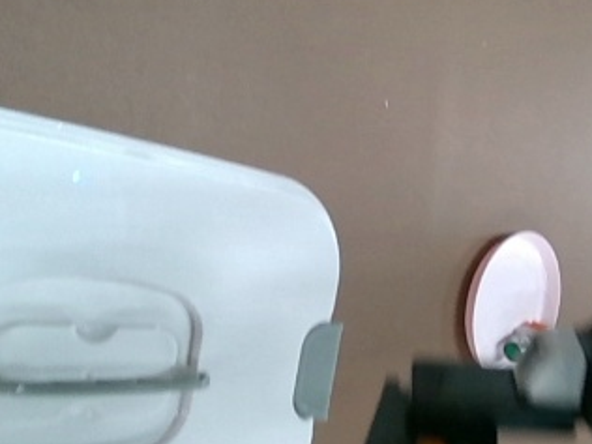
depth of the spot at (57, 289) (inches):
14.7
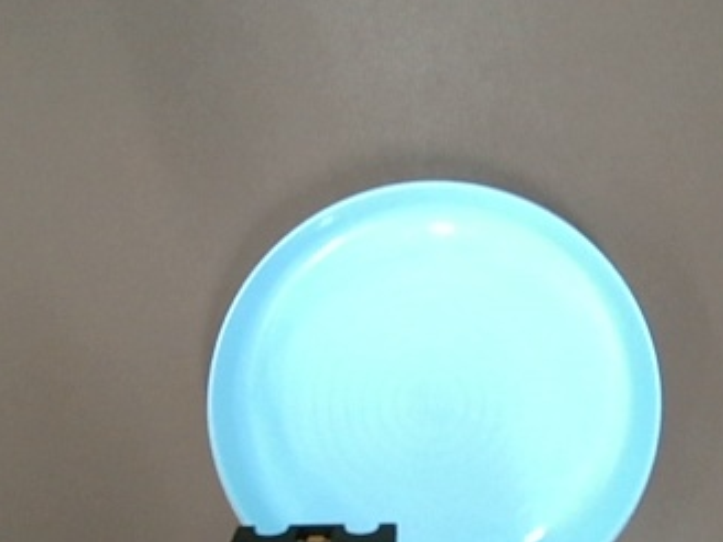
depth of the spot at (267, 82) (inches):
14.4
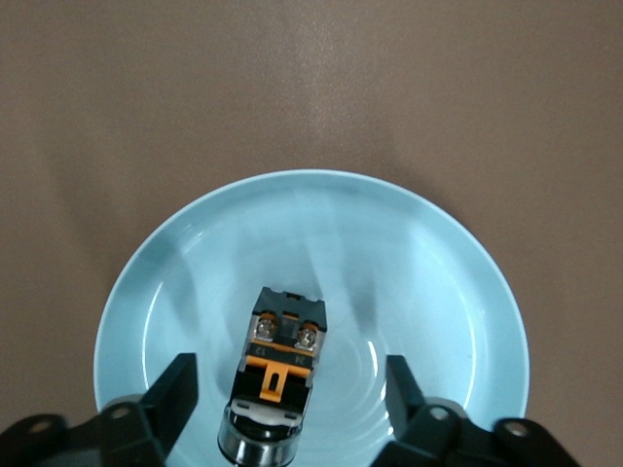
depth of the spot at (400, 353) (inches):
6.9
